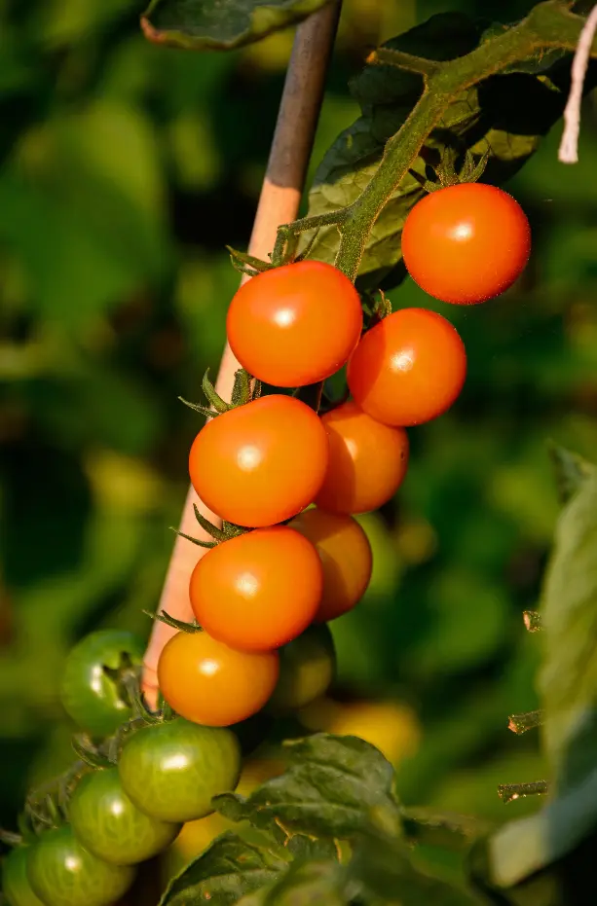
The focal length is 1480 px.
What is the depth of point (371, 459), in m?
0.33
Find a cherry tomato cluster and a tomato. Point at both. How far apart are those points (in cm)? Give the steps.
Cherry tomato cluster: pixel (321, 453), depth: about 29.7 cm
Tomato: pixel (260, 461), depth: about 29.0 cm
Gap in the image plane: about 1.2 cm
Depth gap = 29.7 - 29.0 = 0.7 cm
Distance = sqrt(gap in the image plane^2 + depth gap^2) = sqrt(1.2^2 + 0.7^2) = 1.4 cm
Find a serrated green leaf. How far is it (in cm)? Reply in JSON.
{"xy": [322, 791], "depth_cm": 29.9}
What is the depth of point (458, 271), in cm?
30.6
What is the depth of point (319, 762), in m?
0.30
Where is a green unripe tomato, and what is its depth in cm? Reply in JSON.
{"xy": [179, 769], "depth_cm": 31.9}
